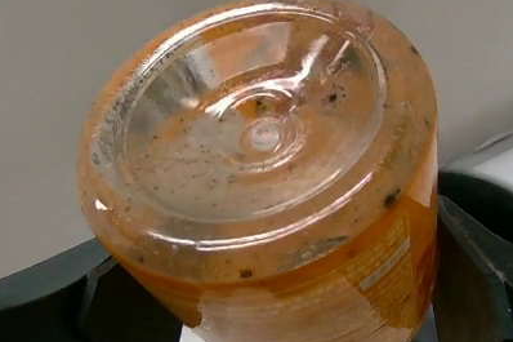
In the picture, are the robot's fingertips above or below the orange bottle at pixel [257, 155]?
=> below
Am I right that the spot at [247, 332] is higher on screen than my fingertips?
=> no
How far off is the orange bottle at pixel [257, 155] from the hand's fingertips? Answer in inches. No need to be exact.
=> 2 in
